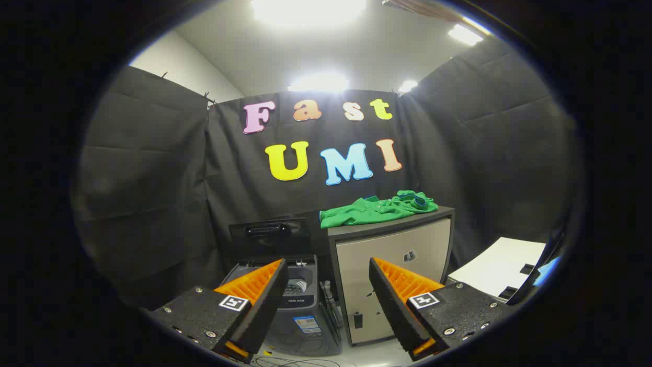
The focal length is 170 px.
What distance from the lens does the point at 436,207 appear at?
0.386 meters

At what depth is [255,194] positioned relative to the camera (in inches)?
43.94

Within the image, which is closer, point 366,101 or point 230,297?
point 230,297

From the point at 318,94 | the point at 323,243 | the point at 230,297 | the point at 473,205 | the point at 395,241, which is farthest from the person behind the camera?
the point at 318,94

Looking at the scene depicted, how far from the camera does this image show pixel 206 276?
2.184ft

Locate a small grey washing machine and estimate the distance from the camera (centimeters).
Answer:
[297,308], 29.2 centimeters

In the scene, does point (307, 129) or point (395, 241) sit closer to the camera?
point (395, 241)

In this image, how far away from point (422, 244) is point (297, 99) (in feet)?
4.828

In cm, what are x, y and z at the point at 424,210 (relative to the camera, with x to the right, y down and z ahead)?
(25.6, 8.0, 38.9)

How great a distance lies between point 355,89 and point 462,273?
5.825 ft

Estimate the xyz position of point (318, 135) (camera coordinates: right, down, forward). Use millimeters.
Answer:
(-58, -423, 1274)

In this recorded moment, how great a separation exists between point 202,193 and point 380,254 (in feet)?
3.633

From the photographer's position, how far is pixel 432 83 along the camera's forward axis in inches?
36.61

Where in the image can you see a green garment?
[378, 208]

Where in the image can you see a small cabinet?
(363,261)

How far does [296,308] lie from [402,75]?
10.353 feet

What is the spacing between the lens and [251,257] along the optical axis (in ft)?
2.141

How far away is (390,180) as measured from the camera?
122.4cm

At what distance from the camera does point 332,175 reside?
1225 millimetres

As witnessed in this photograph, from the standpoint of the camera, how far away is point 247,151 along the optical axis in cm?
114.1
